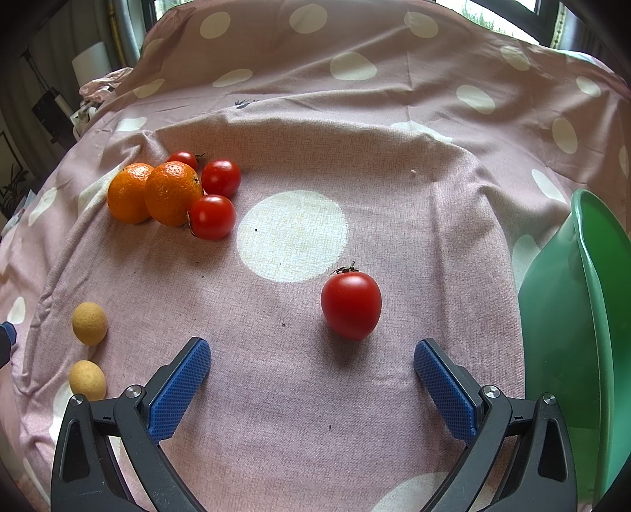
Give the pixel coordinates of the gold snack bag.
I can't tell, because I don't see any gold snack bag.
At what distance from the camera does pixel (324, 224) appear?
about 146 mm
What distance is pixel (273, 328) from the camera at?
about 115 mm
Distance of the pink polka-dot cloth at (394, 166) from the lens?
about 155 mm
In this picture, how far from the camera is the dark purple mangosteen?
This image doesn't seem to have a dark purple mangosteen in it.
Find the lone cherry tomato and give the pixel.
(350, 305)
